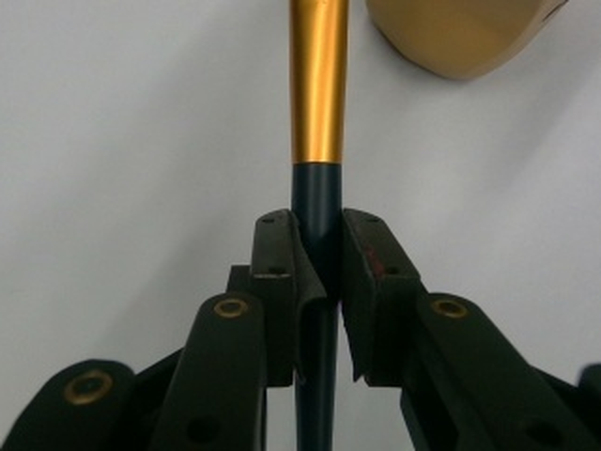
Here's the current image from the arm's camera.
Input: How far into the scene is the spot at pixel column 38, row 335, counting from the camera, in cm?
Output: Somewhere near 15.8 centimetres.
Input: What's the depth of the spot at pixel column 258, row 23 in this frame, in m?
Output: Estimated at 0.179 metres.
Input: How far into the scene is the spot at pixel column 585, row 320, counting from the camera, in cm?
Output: Estimated at 16.4 centimetres.
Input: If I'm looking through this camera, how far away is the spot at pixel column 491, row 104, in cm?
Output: It's 17.6 centimetres away.
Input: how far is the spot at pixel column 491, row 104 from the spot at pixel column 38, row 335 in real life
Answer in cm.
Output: About 21.0 centimetres.
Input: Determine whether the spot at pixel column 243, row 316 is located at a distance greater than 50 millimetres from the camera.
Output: Yes
